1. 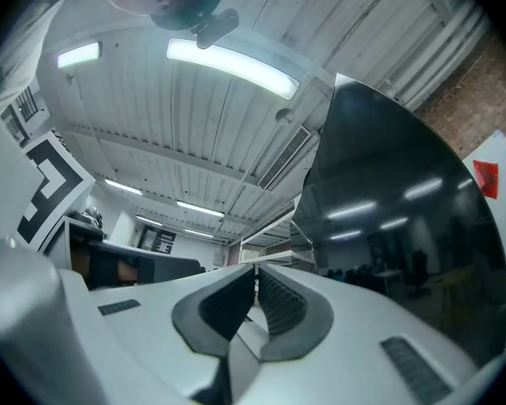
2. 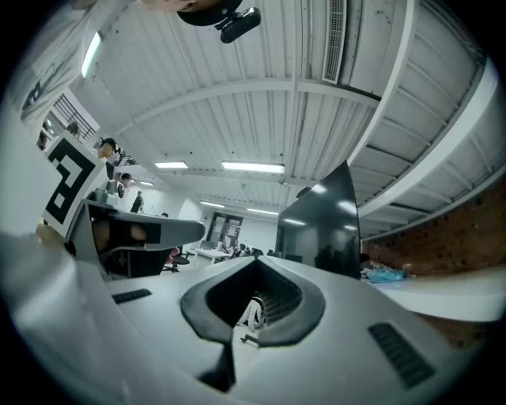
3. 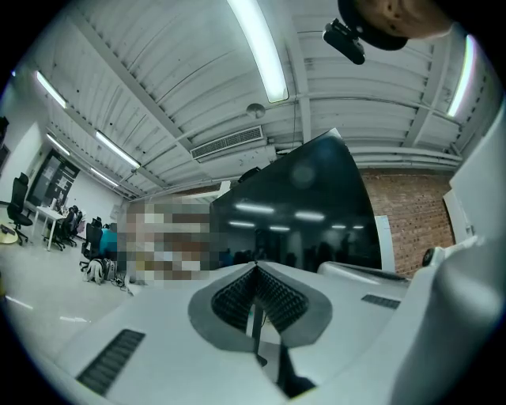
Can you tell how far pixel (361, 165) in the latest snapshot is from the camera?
About 1.33m.
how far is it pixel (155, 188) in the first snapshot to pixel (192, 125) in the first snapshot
Roughly 2.41m.
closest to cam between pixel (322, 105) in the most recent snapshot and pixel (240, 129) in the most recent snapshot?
Pixel (322, 105) in the most recent snapshot sits closer.
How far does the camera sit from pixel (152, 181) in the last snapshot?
Roughly 2.72m from the viewpoint.
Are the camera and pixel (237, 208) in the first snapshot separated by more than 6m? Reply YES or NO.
NO
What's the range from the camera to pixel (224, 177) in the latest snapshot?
It's roughly 2.15m from the lens.
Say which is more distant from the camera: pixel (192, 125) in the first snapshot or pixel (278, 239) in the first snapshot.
My answer is pixel (278, 239) in the first snapshot.
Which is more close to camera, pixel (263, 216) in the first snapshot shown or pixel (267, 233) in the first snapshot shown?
Looks like pixel (267, 233) in the first snapshot shown.
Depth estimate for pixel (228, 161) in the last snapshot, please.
About 1.78m from the camera.
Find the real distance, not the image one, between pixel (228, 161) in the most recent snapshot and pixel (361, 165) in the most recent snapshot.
~1.98m
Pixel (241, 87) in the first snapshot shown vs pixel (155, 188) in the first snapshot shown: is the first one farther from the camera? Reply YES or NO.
NO
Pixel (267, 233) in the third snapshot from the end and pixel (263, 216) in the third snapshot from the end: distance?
Roughly 1.82m in a straight line.
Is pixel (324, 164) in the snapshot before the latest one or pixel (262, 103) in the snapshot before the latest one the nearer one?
Pixel (262, 103) in the snapshot before the latest one sits closer.
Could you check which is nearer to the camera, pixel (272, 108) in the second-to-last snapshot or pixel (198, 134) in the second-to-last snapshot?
Pretty sure it's pixel (272, 108) in the second-to-last snapshot.
